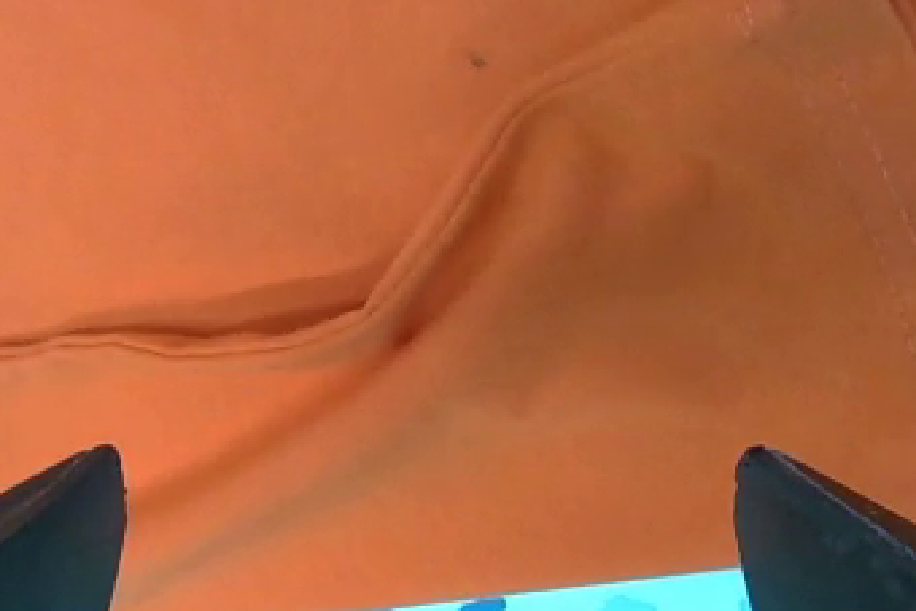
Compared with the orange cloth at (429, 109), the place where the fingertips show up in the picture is lower.
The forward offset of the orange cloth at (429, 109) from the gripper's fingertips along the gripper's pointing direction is 3 inches.
